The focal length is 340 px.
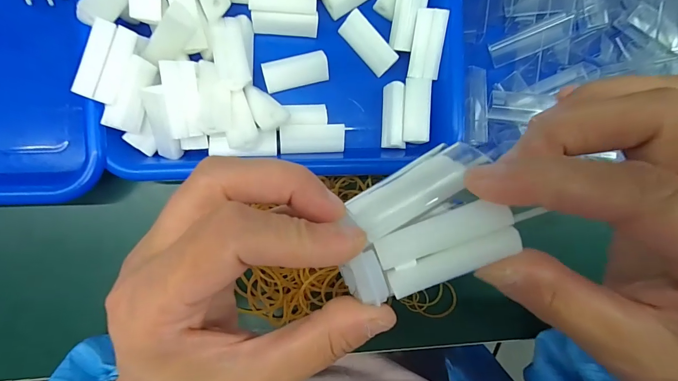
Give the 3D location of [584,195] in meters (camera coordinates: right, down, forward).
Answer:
(0.067, 0.001, 0.095)

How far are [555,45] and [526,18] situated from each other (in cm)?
3.1

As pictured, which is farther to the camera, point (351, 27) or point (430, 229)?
point (351, 27)

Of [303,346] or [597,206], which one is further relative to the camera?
[303,346]

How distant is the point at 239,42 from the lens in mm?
221

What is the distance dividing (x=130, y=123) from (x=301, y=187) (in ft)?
0.516

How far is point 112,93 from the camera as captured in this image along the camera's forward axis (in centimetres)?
19.8

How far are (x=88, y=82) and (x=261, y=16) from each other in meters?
0.114

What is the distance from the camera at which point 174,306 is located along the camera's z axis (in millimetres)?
96

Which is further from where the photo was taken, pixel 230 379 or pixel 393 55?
pixel 393 55

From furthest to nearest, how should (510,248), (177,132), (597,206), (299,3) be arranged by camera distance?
(299,3) → (177,132) → (510,248) → (597,206)

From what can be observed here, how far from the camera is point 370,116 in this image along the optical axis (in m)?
0.257

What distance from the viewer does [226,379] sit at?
113 mm

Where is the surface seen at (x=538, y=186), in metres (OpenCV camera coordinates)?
(0.056, -0.001, 0.098)

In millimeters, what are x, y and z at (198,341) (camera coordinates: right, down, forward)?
(-46, 50, 110)

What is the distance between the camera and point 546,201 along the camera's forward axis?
0.324 feet

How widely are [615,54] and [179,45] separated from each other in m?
0.318

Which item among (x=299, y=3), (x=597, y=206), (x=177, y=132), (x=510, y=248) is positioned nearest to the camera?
(x=597, y=206)

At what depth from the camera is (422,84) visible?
0.810 feet

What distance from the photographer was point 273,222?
9.9cm

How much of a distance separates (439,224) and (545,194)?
0.107ft

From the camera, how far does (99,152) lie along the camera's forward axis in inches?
8.22

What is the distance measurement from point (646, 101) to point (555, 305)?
0.068 m
